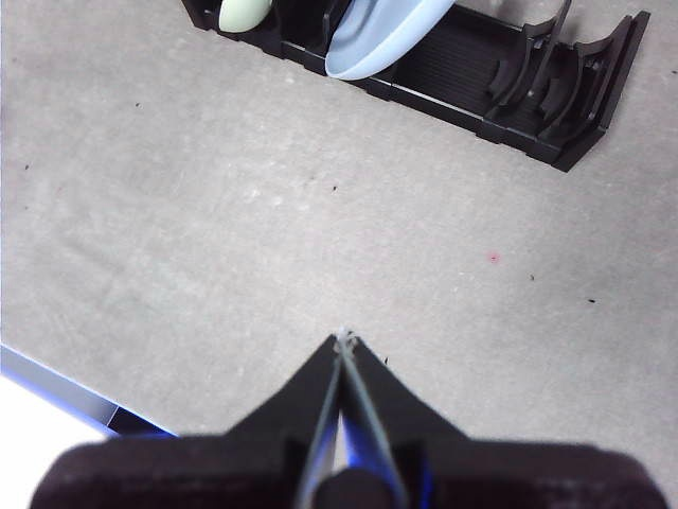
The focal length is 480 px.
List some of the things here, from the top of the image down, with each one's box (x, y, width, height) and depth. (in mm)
black dish rack: [182, 0, 468, 172]; 449 mm
light blue plate: [325, 0, 131, 81]; 369 mm

